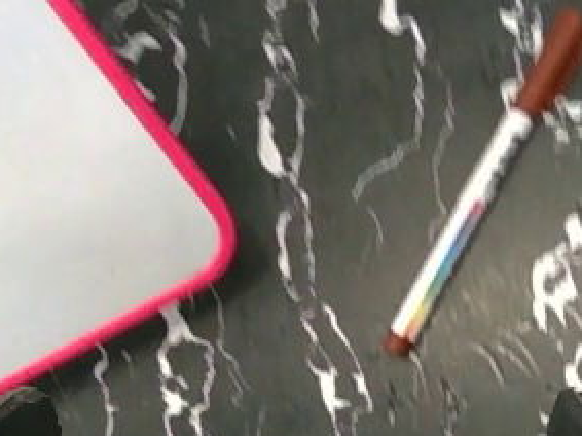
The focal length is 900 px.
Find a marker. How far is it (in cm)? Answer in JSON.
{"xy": [568, 33], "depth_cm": 32.3}
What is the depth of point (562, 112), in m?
0.331
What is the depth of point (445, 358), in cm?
33.3
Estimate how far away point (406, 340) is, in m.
0.329
